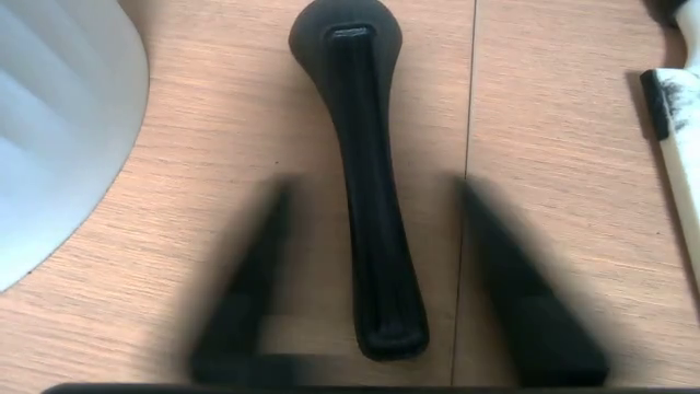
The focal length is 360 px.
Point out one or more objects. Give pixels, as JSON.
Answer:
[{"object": "white-handled utensil", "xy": [677, 142]}, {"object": "black utensil handle", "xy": [366, 187]}]

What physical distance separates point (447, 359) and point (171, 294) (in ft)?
0.36

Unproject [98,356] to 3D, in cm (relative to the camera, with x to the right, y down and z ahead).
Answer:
(-9.5, 6.1, 13.5)

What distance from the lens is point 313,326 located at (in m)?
0.14

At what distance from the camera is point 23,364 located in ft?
0.44

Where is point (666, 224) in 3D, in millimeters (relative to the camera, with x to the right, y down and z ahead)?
(132, 12, 148)

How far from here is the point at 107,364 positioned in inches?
5.30

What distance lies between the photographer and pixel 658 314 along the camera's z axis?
0.460 feet

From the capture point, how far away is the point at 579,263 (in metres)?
0.14

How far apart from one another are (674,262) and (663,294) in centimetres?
1.5

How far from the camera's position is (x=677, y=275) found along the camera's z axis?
0.472ft

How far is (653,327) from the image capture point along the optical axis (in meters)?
0.14

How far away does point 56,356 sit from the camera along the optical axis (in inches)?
5.31
